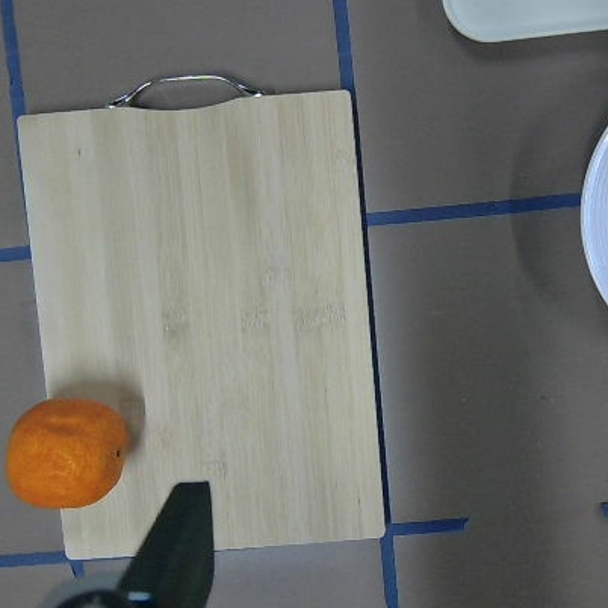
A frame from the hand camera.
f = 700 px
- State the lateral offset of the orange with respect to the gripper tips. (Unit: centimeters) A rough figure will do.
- Left: 21 cm.
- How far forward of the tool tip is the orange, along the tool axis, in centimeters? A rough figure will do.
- Approximately 28 cm.
